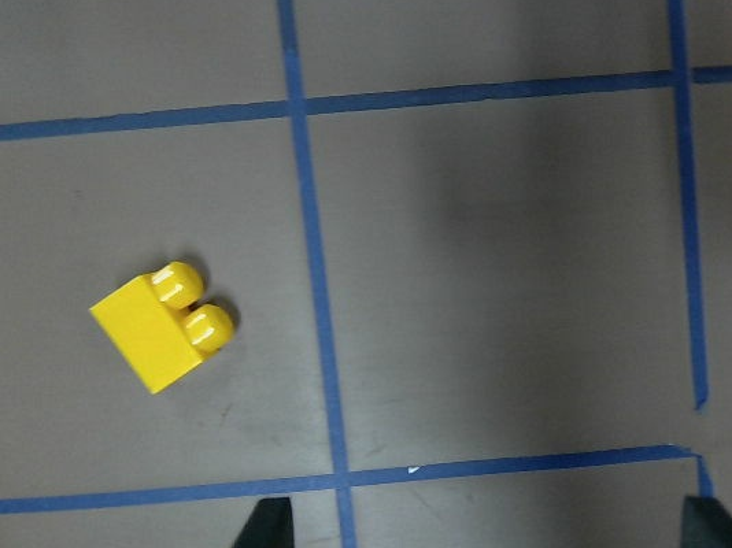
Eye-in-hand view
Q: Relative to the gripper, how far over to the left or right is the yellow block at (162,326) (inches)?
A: 7.1 in left
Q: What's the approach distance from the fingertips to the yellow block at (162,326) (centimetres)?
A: 21.7 cm
